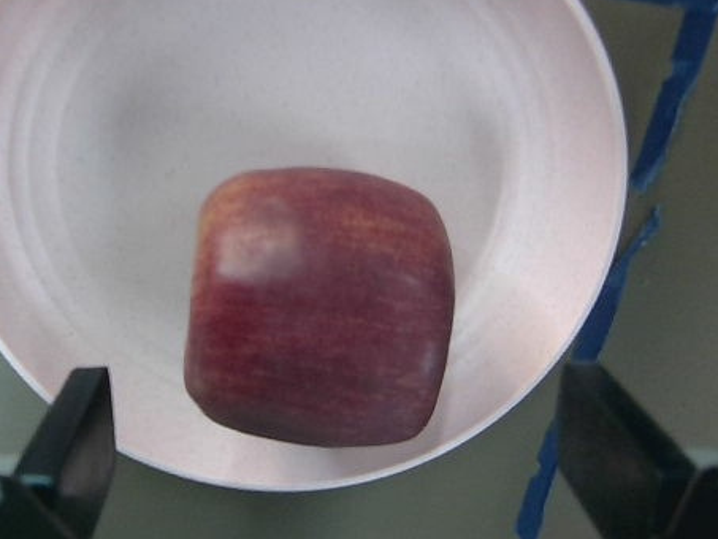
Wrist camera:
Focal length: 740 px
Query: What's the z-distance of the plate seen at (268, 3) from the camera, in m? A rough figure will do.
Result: 0.22 m
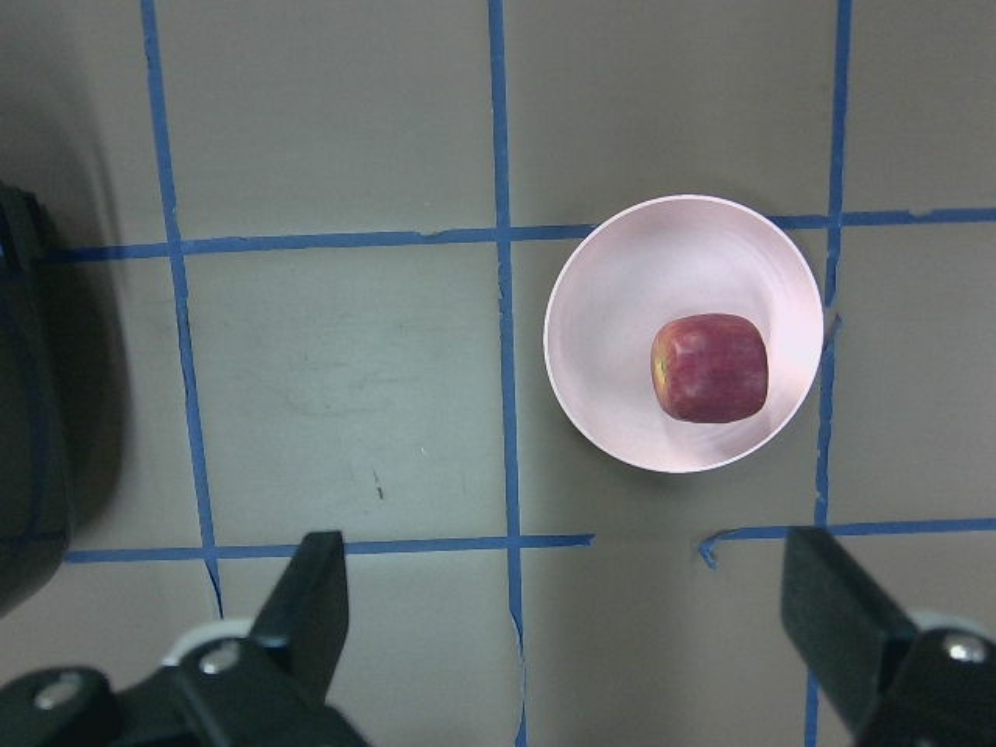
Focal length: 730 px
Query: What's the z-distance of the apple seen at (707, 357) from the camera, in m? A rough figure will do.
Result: 0.46 m
